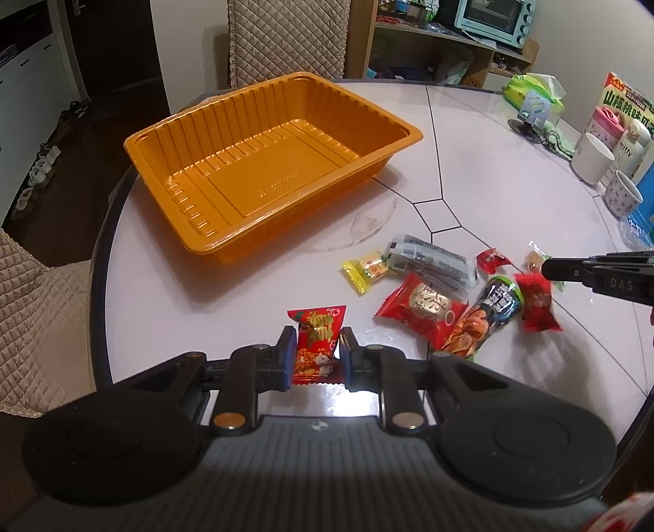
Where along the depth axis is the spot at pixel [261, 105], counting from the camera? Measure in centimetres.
Around 37.1 cm
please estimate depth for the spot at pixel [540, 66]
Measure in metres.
Around 0.940 m
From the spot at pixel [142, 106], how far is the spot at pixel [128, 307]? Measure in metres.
Around 2.358 m
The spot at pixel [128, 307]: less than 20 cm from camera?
Nope
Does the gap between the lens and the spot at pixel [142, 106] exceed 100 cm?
Yep
